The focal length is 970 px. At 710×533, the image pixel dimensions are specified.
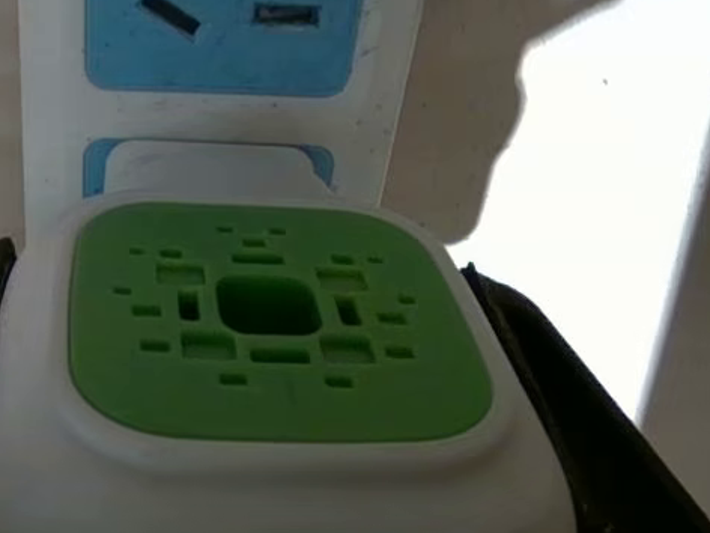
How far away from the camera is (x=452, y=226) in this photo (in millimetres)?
201

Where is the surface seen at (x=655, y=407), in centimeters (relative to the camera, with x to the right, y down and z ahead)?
(6.7, 3.3, 23.8)

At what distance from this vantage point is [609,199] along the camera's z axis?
0.672 feet

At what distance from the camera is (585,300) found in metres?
0.218

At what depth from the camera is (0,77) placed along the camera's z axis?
165 millimetres

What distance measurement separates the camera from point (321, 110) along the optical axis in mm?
142

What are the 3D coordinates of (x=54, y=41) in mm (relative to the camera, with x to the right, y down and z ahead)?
(-41, -31, 129)

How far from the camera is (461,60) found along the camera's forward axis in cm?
18.1

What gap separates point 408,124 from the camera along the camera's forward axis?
18.5cm

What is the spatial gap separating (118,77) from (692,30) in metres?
0.106

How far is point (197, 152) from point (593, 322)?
4.51 inches

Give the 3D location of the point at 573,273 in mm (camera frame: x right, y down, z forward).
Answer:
(43, 2, 213)

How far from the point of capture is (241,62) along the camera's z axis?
0.441 feet

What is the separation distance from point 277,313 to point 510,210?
0.115 metres

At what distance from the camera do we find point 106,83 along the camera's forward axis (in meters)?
0.132
